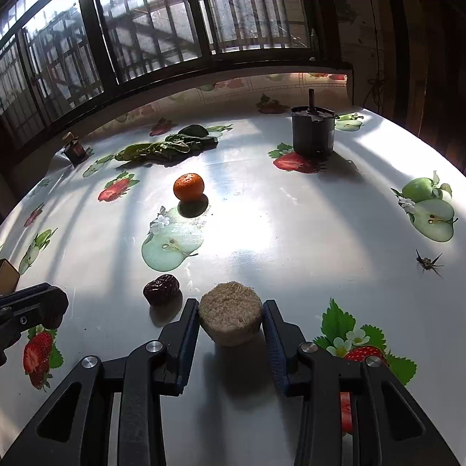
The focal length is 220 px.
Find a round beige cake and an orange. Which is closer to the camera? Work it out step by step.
Round beige cake: at (231, 309), depth ≈ 10.3 cm
Orange: at (189, 186), depth ≈ 21.4 cm
Depths: 10.3 < 21.4
Answer: round beige cake
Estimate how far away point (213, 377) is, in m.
0.113
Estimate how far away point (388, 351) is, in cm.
9.8
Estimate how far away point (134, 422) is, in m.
0.041
